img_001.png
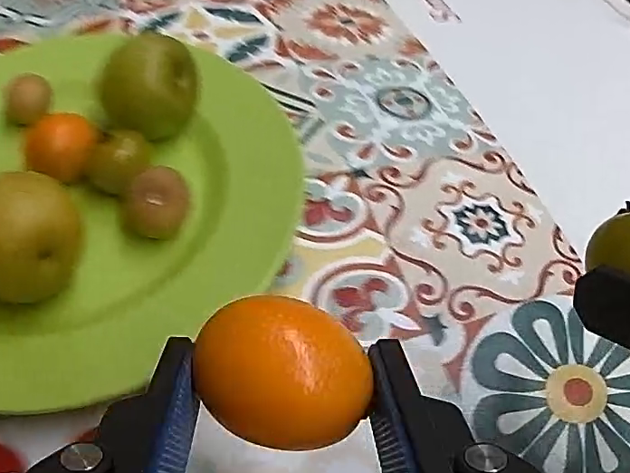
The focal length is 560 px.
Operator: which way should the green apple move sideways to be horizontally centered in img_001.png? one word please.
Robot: right
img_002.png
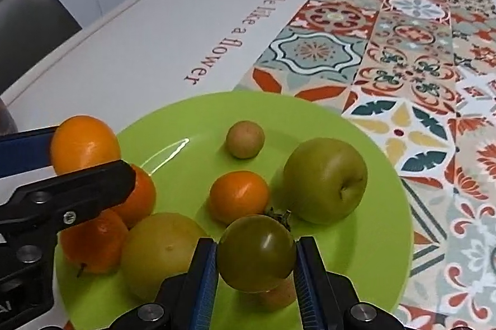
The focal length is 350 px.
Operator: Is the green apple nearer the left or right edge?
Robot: right
